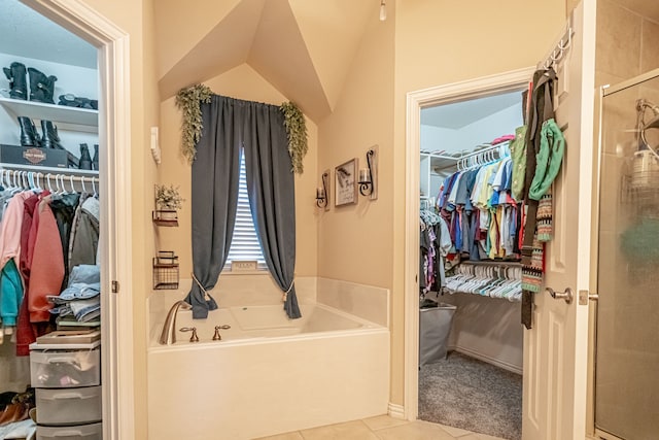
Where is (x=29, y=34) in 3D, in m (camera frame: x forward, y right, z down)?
(2.29, -2.00, -1.24)

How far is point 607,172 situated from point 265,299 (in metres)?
2.75

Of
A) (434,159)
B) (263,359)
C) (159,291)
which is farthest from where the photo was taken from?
(434,159)

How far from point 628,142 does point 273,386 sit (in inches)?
95.8

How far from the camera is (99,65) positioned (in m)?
1.59

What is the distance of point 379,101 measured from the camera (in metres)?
2.44

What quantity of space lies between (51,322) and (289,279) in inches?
69.6

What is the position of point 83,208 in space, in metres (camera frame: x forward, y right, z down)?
(2.19, -1.56, -0.07)

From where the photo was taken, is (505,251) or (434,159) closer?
(505,251)

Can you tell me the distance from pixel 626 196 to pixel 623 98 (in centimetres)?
53

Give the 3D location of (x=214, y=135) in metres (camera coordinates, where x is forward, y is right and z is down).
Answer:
(3.07, -1.03, -0.76)

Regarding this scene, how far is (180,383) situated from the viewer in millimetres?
1853

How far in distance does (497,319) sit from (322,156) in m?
2.25

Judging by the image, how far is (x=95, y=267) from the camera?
202 cm

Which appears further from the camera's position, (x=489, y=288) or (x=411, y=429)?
(x=489, y=288)

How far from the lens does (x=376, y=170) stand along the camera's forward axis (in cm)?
244

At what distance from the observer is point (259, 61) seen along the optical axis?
3.13m

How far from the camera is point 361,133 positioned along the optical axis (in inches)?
105

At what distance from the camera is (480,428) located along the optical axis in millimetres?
2094

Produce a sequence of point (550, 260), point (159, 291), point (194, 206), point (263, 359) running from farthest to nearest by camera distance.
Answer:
1. point (194, 206)
2. point (159, 291)
3. point (263, 359)
4. point (550, 260)

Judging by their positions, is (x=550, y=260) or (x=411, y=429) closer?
(x=550, y=260)

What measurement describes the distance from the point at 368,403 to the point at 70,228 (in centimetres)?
221

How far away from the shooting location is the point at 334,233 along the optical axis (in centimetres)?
312
